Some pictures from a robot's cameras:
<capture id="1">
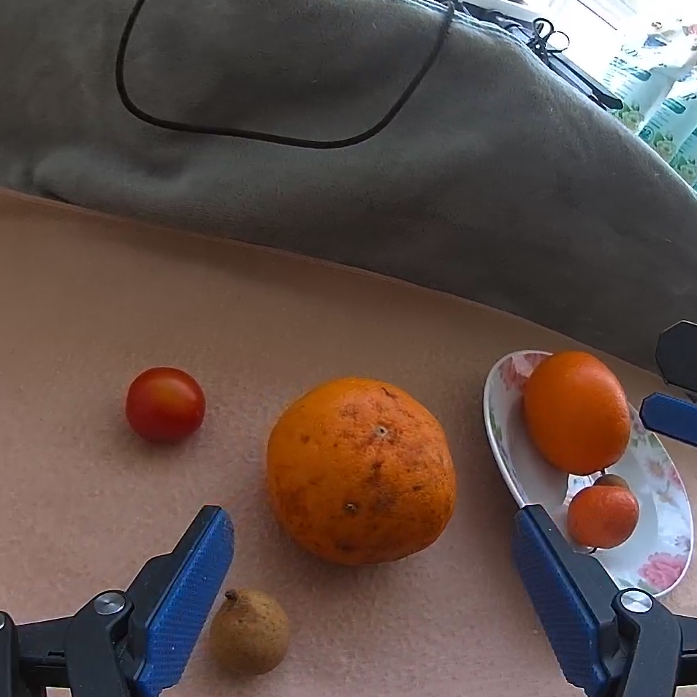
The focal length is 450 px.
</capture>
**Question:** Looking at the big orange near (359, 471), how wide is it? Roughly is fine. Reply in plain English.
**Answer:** The big orange near (359, 471): about 69 mm.

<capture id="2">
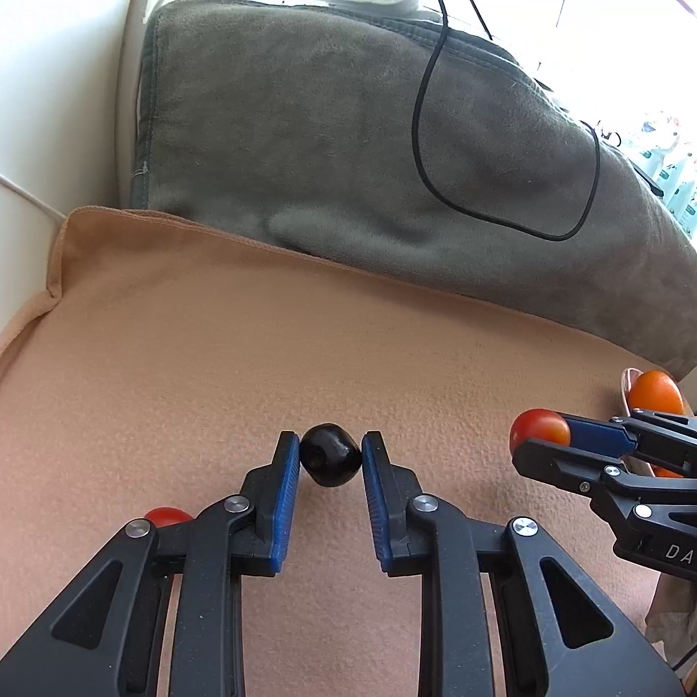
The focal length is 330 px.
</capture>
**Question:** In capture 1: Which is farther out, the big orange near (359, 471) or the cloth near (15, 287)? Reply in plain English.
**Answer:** The cloth is more distant.

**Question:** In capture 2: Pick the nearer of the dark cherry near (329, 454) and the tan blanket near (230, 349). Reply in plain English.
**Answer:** The dark cherry is nearer.

